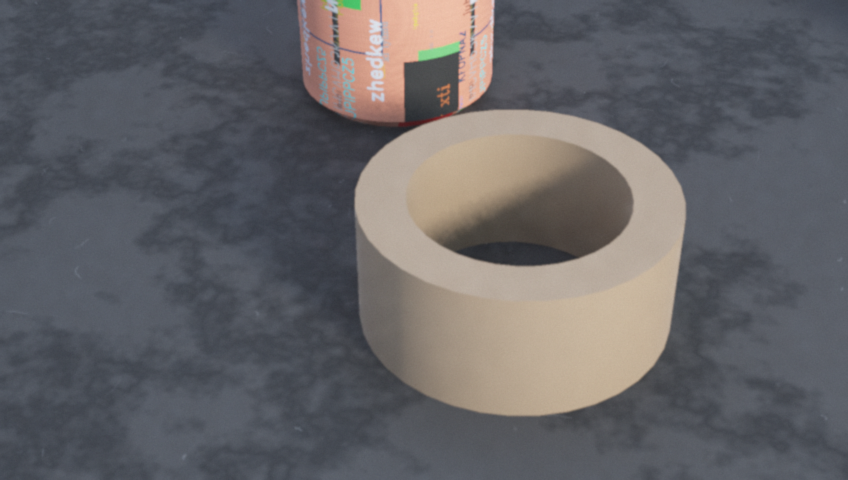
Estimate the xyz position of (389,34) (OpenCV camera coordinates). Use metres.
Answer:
(-0.014, -0.083, 0.526)

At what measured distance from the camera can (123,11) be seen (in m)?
0.646

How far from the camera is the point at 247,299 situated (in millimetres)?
467

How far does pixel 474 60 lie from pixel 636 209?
0.148 meters

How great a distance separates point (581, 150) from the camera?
0.459 m

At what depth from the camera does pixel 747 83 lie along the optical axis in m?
0.587

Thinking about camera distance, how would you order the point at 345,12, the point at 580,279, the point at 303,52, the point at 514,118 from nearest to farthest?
the point at 580,279 < the point at 514,118 < the point at 345,12 < the point at 303,52

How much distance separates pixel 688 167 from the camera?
1.750ft

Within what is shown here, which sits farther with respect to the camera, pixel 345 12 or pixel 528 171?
pixel 345 12

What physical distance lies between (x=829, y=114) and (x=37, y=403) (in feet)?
1.148

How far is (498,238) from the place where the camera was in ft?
1.617

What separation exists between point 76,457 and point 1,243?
0.122 metres

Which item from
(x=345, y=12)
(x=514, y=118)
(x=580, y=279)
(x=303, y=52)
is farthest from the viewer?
(x=303, y=52)

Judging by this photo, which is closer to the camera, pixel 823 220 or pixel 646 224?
pixel 646 224

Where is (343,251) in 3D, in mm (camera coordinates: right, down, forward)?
(-30, 4, 490)

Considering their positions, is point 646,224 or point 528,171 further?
point 528,171

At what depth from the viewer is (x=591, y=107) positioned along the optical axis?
22.48 inches

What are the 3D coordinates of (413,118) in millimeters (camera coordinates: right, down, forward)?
(-4, -51, 551)

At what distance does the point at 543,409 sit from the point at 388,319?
5.8 centimetres

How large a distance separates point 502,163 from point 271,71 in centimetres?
16.7

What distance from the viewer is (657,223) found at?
0.422 meters

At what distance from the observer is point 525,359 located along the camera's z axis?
1.330ft
